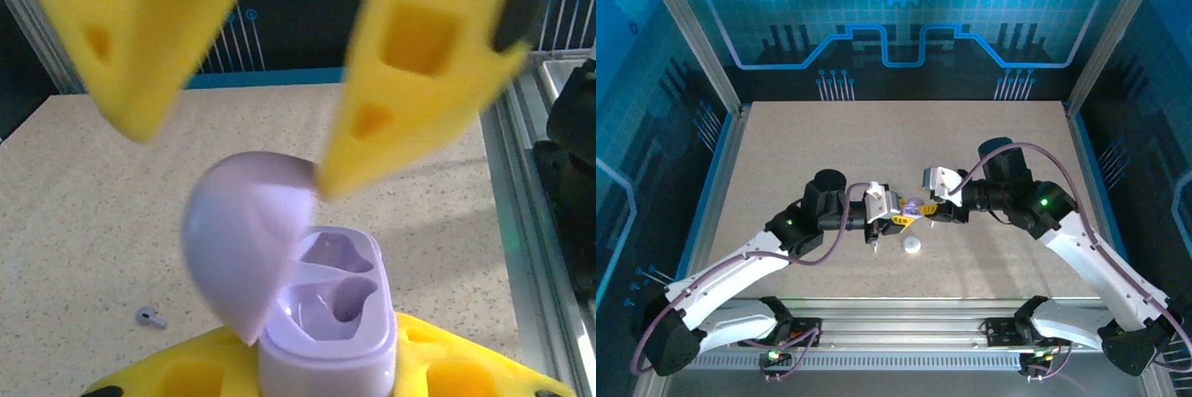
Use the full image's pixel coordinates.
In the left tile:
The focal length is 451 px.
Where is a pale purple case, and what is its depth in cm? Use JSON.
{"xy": [326, 362], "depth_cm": 5.5}
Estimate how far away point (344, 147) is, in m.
0.072
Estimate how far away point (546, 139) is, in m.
0.524
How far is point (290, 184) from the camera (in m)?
0.069
